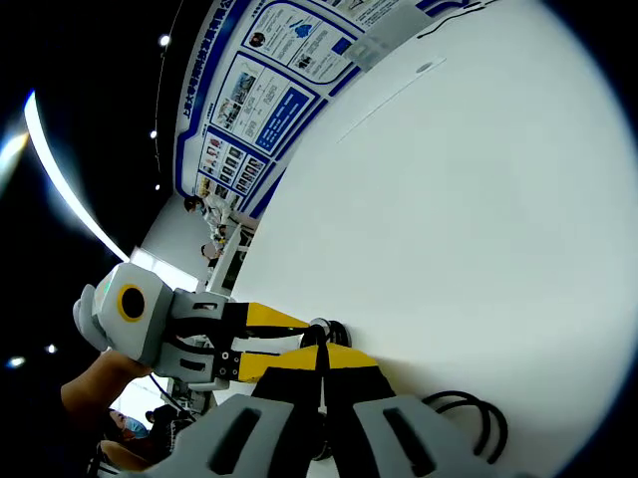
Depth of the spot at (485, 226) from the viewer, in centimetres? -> 8.8cm
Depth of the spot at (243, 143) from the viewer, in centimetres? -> 247.1cm
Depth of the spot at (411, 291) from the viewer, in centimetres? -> 11.5cm
